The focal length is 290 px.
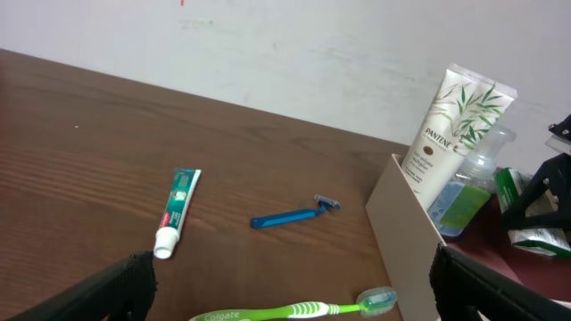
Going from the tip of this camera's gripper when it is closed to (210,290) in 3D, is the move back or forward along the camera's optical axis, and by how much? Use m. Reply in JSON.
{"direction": "forward", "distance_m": 0.161}

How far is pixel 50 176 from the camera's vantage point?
319 mm

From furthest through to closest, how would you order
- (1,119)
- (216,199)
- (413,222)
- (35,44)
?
(35,44), (1,119), (216,199), (413,222)

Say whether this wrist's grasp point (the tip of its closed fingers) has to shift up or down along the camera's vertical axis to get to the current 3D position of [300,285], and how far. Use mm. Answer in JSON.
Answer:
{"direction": "down", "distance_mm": 88}

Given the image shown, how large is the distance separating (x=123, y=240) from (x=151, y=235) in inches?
0.96

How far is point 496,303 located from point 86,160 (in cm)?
41.7

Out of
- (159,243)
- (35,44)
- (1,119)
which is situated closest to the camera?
(159,243)

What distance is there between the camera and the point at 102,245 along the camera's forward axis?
0.266 metres

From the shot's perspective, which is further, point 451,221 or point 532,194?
point 451,221

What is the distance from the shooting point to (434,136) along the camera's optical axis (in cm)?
30.2

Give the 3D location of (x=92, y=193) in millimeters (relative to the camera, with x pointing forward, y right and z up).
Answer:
(316, -215, -35)

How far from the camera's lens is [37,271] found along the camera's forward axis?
0.233 metres

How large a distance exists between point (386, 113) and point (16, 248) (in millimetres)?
601

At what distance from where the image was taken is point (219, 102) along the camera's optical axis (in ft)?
1.959

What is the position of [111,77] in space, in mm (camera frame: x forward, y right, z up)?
(570, -348, 167)

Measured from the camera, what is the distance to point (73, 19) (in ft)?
1.716

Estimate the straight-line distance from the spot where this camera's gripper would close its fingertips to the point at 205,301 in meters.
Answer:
0.188

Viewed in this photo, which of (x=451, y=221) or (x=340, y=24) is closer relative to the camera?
(x=451, y=221)

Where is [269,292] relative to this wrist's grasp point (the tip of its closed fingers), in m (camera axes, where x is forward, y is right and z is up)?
(0.174, -0.016, -0.088)

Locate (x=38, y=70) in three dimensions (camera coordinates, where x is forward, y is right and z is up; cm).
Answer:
(51.5, -44.7, 16.3)

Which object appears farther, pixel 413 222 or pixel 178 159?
pixel 178 159

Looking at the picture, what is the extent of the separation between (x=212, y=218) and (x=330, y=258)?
139mm

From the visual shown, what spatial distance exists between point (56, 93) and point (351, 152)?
0.514 metres

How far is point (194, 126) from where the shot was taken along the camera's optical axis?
19.33 inches

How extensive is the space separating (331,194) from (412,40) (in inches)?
13.31

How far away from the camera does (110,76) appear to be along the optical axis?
57.1cm

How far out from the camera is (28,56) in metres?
0.553
